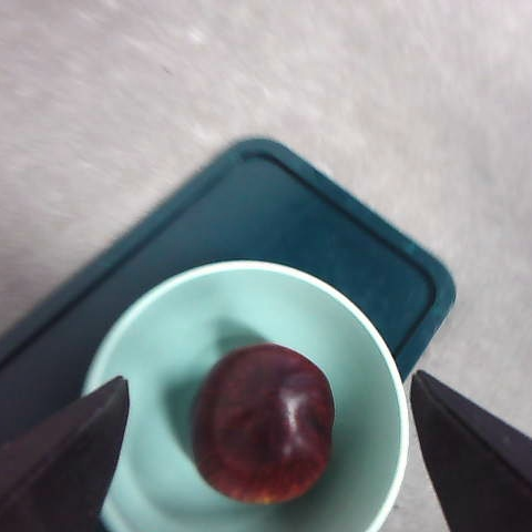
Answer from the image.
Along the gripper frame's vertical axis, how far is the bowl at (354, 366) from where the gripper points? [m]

0.049 m down

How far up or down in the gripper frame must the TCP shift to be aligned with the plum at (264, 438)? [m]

0.056 m down

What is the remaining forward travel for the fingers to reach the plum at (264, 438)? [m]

0.050 m

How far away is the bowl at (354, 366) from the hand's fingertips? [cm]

10.7 cm

